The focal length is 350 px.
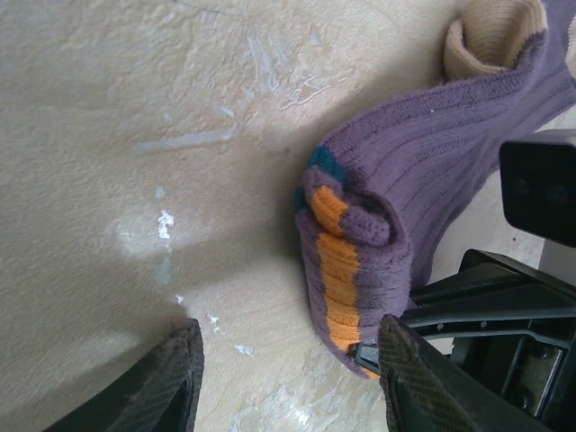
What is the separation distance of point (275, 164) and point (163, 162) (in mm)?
34

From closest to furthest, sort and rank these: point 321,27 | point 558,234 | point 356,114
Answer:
1. point 321,27
2. point 356,114
3. point 558,234

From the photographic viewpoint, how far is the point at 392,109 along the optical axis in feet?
0.384

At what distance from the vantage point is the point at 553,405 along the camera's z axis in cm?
12.9

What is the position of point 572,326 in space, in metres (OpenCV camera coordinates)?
(0.103, 0.040, 0.124)

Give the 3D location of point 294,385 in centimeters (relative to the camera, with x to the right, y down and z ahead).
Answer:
(0.4, 6.9, 14.1)

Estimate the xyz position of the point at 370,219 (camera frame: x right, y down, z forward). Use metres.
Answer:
(0.024, 0.001, 0.096)

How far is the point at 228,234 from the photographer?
0.319 feet

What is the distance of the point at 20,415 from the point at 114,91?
0.071m

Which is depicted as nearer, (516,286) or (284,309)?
(284,309)

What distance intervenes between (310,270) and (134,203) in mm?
56

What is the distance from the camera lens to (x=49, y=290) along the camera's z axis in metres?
0.071

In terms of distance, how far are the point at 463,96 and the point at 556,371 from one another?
0.106 meters

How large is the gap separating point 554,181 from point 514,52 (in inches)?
2.10

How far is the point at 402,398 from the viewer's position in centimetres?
7.7

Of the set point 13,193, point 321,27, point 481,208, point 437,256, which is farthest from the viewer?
point 481,208

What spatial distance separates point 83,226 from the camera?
0.072 metres

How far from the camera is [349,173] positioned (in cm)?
10.7

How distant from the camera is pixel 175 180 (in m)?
0.082

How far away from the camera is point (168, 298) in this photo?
9.0 centimetres

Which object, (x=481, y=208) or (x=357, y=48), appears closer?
(x=357, y=48)

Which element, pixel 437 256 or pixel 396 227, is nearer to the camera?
pixel 396 227

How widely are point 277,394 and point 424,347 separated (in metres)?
0.083
